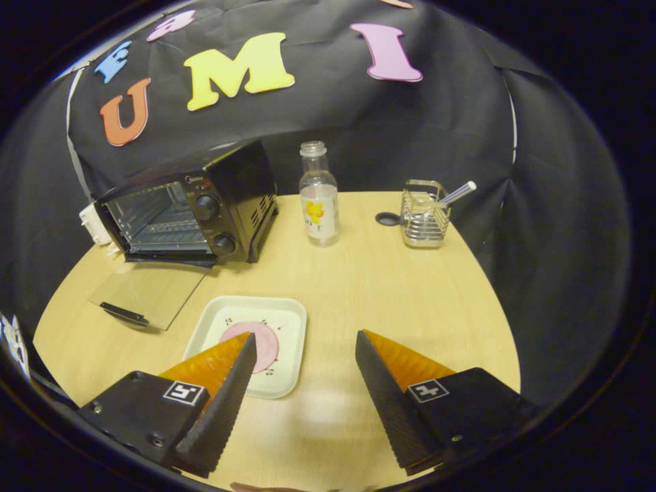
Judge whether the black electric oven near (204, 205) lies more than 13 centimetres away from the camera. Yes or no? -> Yes.
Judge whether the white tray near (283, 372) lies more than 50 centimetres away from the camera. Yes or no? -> No.
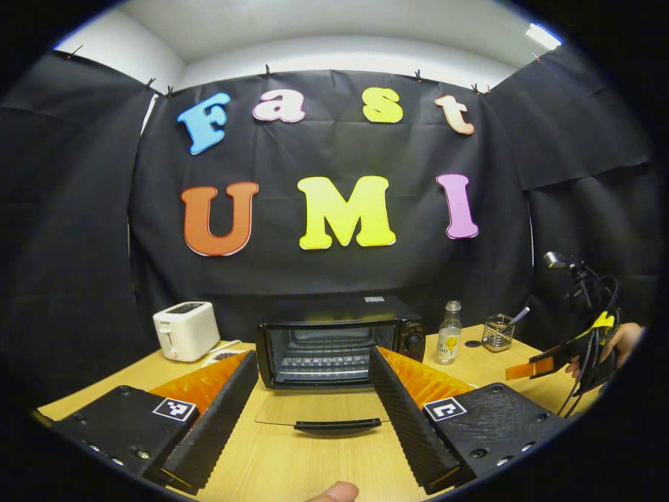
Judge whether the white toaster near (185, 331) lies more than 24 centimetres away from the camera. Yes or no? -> Yes.
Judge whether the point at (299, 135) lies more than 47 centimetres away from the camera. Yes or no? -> Yes.
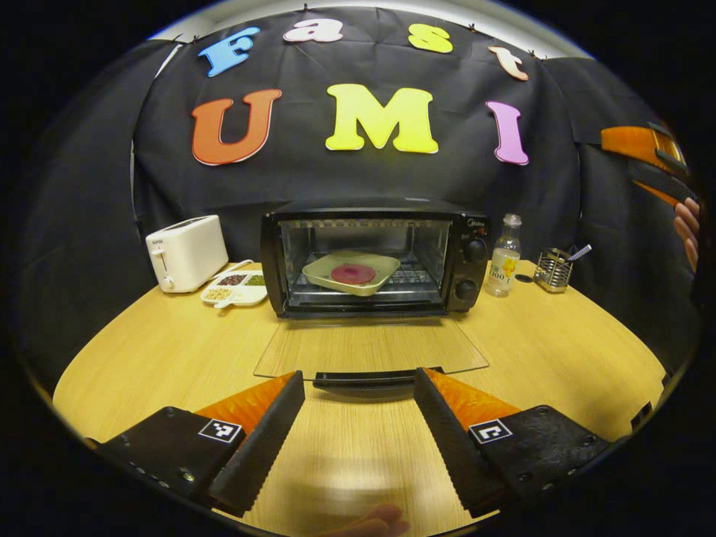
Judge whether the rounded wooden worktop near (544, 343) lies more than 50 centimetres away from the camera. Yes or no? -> No.
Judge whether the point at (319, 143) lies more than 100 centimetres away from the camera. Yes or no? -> No.
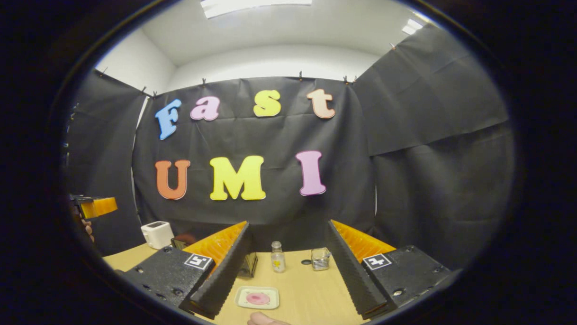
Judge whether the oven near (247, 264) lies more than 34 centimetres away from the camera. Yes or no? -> Yes.
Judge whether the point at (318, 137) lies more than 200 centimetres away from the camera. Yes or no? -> No.
